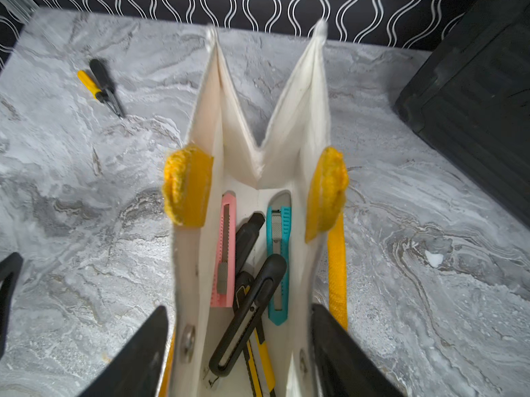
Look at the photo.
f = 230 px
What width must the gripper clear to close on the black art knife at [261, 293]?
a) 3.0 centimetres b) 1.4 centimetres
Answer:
a) 3.0 centimetres
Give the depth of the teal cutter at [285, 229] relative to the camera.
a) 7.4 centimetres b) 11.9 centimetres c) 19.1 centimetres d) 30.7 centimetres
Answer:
d) 30.7 centimetres
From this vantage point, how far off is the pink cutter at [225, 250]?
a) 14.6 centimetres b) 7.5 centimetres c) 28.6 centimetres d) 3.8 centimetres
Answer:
c) 28.6 centimetres
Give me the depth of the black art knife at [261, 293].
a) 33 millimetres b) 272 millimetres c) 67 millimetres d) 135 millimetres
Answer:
b) 272 millimetres
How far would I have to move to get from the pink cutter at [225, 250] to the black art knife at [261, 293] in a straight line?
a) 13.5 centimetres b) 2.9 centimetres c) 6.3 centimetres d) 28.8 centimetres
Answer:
c) 6.3 centimetres
